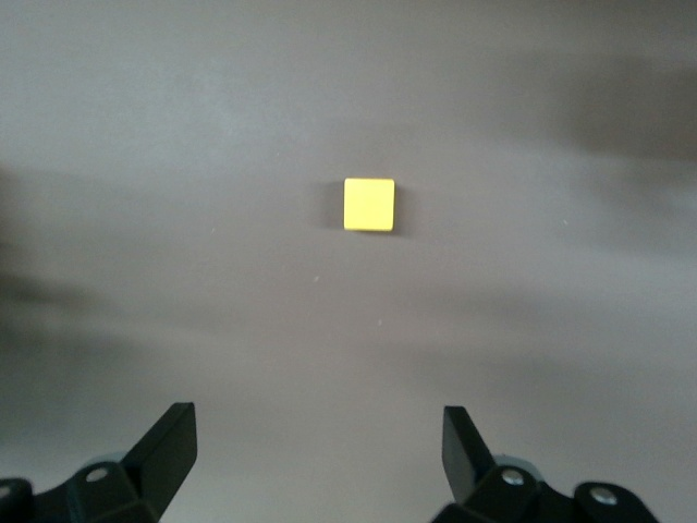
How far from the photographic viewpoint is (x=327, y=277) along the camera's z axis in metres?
0.481

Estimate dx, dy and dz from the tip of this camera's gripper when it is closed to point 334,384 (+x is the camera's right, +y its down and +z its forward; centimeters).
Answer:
(-0.9, 8.4, 33.8)

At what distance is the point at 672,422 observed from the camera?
19.16 inches

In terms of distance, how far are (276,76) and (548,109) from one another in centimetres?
28.8

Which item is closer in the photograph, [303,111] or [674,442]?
[303,111]

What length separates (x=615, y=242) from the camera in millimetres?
456

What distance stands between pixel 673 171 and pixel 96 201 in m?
0.634

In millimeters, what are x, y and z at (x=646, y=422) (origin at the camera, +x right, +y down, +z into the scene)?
(346, 186, 489)

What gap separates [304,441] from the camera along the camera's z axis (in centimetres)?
51.8

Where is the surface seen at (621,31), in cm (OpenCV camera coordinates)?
(27.1, -23.3, 41.9)

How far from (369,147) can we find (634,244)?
0.307 meters

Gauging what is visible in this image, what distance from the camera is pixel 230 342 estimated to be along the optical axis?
1.642ft

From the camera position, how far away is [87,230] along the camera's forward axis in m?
0.486

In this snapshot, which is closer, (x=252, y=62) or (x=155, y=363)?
(x=252, y=62)

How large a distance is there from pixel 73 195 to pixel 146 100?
0.459ft

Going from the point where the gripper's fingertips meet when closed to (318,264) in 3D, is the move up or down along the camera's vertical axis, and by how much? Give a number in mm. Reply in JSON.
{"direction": "up", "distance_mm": 59}

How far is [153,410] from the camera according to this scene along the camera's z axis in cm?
52.3

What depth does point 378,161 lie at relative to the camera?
0.455 m

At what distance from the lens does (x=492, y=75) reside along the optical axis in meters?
0.433

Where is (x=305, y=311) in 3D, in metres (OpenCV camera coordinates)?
(-0.053, 0.055, 0.489)

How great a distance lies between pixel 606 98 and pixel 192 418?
1.580 ft

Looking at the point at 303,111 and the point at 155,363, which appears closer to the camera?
the point at 303,111

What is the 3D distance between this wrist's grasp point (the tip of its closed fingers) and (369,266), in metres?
0.318

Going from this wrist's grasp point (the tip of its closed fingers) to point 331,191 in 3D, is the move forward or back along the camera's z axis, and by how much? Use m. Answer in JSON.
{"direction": "forward", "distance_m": 0.300}

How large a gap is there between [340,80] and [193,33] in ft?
0.536
